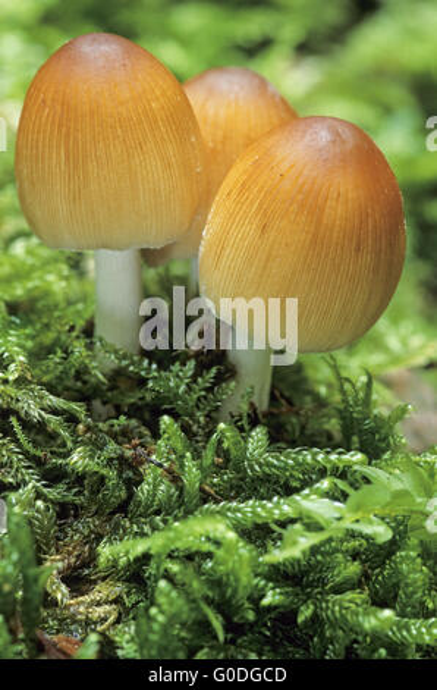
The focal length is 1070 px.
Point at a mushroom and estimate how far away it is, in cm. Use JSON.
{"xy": [107, 166], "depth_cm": 12.6}
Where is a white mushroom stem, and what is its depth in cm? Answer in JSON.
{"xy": [118, 297], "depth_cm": 14.6}
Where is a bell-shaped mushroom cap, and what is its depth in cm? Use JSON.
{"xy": [308, 229], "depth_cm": 12.1}
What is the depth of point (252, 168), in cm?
12.4
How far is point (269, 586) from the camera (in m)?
0.11
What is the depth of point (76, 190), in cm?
12.7
